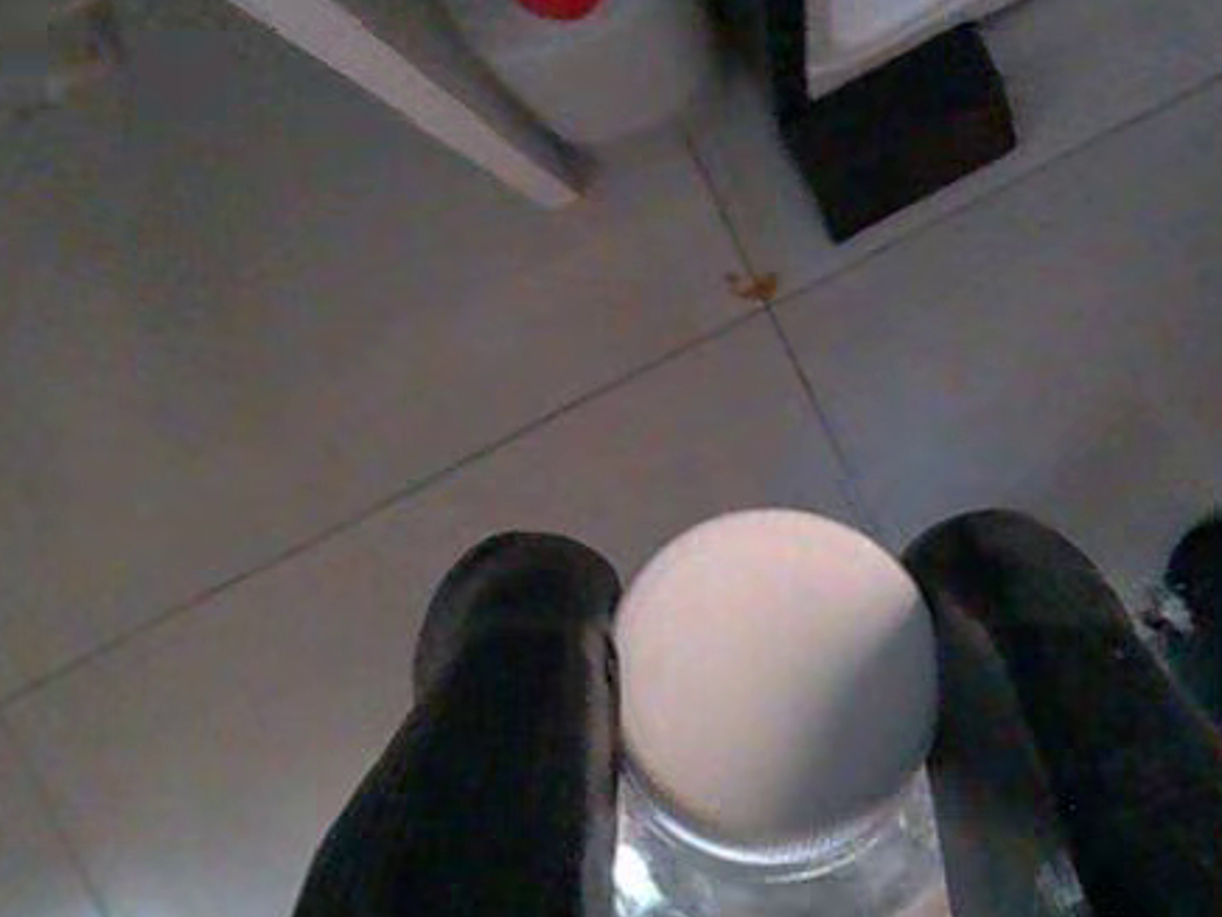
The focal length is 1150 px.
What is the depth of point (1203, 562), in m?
0.62
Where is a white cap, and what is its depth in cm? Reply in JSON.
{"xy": [777, 657], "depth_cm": 8.7}
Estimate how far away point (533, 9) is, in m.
0.43
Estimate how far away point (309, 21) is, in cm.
32.3
